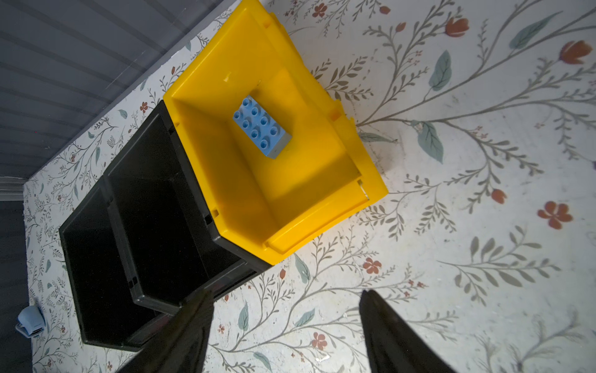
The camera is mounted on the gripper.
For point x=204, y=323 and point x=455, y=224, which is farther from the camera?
point x=455, y=224
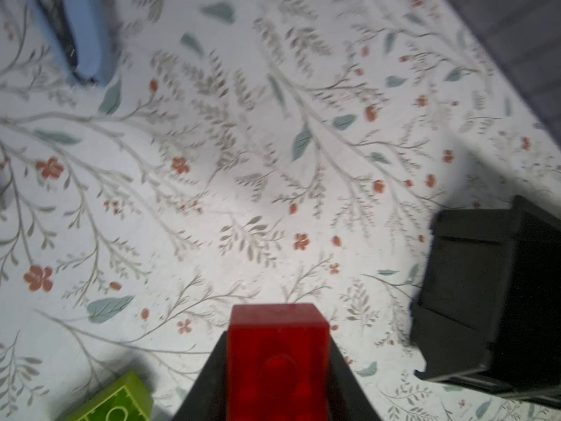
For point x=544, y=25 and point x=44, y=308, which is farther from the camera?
point x=544, y=25
